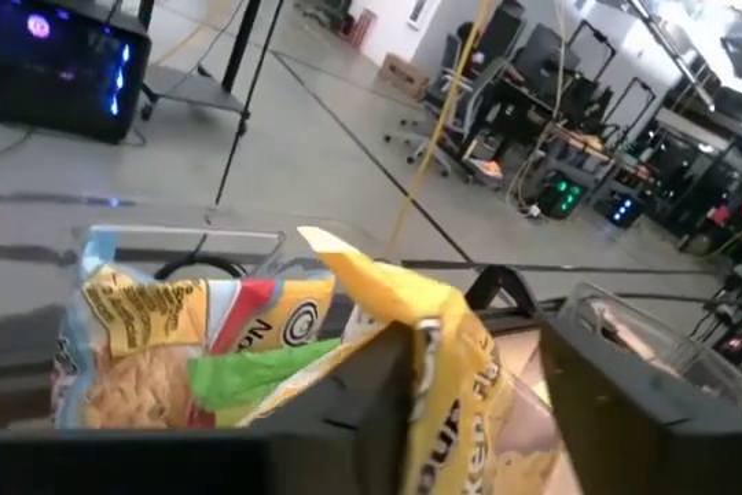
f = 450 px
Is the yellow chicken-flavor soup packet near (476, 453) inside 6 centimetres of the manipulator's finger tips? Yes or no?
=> Yes
